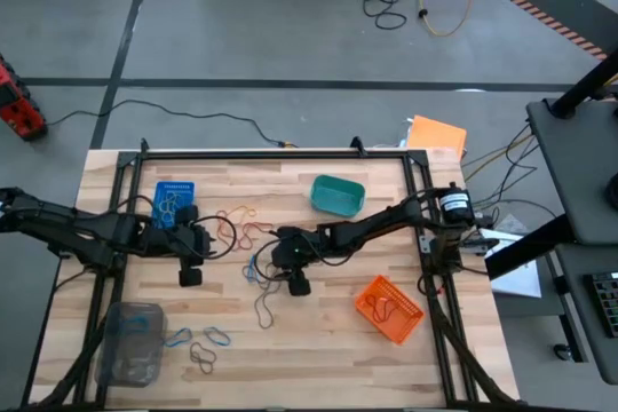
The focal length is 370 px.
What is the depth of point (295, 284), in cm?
91.6
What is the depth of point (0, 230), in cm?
70.6
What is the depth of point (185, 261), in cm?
84.2
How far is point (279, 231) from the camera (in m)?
0.98
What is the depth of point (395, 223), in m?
0.72
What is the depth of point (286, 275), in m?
0.95
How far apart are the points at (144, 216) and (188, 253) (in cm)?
12.2
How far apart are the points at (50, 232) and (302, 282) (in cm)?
59.9
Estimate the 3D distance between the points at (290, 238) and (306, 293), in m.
0.17
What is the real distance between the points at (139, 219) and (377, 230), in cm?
49.1
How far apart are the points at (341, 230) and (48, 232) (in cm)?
65.1
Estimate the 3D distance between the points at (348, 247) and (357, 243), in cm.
2.3
